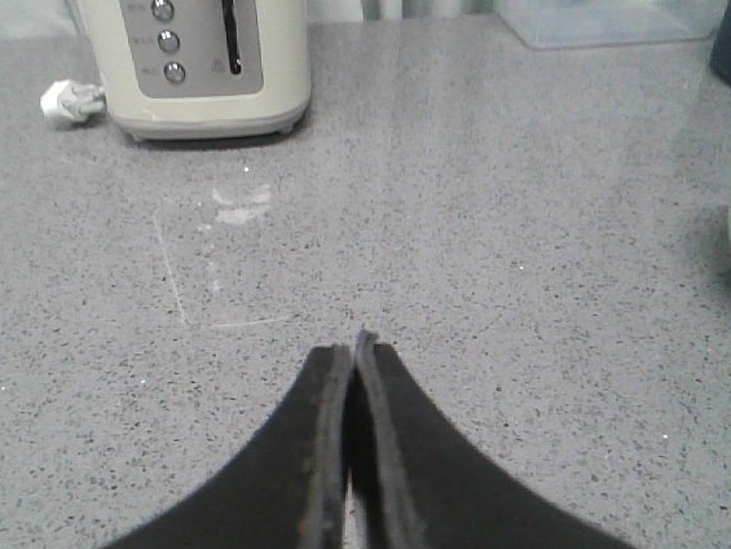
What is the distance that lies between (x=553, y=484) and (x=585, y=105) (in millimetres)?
355

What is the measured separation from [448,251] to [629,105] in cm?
25.3

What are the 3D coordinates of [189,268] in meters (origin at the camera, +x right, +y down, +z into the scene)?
(-0.102, -0.003, 0.366)

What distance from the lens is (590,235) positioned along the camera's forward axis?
0.39 meters

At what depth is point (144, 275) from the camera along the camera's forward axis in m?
0.36

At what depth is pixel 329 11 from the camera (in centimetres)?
65.7

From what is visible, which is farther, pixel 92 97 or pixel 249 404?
pixel 92 97

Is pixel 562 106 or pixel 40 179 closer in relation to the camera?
pixel 40 179

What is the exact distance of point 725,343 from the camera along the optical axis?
32.6 cm

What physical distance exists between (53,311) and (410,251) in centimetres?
20.1

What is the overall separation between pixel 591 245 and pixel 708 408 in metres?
0.12

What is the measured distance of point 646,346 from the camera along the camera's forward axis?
32.4 cm

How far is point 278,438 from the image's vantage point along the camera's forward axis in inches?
3.31

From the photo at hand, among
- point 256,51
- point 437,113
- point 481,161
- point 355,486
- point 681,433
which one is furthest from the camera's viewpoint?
point 437,113

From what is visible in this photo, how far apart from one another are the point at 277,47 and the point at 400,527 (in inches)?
15.78

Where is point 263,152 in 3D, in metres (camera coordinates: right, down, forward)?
(-0.076, -0.091, 0.466)

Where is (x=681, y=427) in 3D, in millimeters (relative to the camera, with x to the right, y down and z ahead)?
(139, 67, 289)

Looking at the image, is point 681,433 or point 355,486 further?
point 681,433

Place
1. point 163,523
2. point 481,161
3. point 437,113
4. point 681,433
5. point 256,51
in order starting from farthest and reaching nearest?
1. point 437,113
2. point 481,161
3. point 256,51
4. point 681,433
5. point 163,523

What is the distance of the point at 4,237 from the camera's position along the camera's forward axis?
1.270ft

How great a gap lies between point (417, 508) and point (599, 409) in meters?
0.25

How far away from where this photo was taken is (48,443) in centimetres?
27.9

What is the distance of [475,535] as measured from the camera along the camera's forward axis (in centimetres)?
6.3
